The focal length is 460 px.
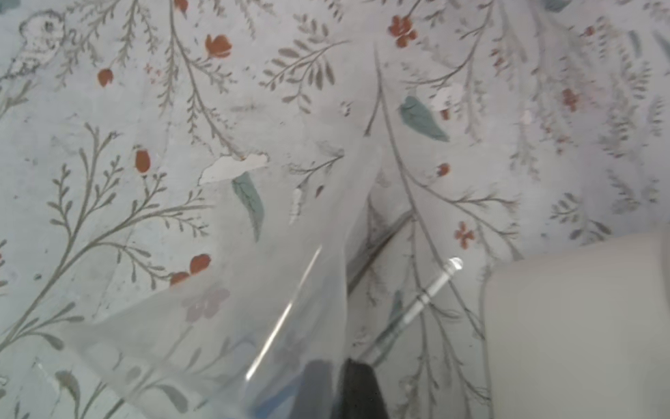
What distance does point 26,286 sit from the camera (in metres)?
0.17

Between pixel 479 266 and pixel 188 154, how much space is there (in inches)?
5.97

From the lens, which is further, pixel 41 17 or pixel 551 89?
pixel 551 89

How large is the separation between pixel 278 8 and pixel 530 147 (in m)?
0.17

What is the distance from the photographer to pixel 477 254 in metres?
0.24

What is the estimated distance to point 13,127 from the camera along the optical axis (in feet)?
0.56

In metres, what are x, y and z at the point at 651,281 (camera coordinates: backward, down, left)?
(-0.151, 0.020, -0.101)

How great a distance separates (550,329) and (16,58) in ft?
0.76

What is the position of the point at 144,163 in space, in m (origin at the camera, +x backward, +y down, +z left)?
(-0.186, -0.019, 0.077)

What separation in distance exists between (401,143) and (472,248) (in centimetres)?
6.2

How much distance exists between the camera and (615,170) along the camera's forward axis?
0.30m

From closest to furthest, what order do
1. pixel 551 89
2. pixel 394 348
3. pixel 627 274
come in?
pixel 627 274 < pixel 394 348 < pixel 551 89

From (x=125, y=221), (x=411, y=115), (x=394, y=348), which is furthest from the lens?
(x=411, y=115)

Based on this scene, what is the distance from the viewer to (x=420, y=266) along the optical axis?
8.99 inches

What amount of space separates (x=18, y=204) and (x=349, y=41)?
0.16 m

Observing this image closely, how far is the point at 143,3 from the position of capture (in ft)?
0.64

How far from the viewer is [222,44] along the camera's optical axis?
20.5cm

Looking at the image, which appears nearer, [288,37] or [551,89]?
[288,37]

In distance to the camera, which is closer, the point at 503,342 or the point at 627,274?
the point at 627,274

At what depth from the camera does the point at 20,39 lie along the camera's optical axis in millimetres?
174

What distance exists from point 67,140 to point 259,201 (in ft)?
0.26

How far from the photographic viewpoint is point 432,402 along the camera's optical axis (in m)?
0.22

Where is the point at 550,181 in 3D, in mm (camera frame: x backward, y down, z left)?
(-272, -17, -128)
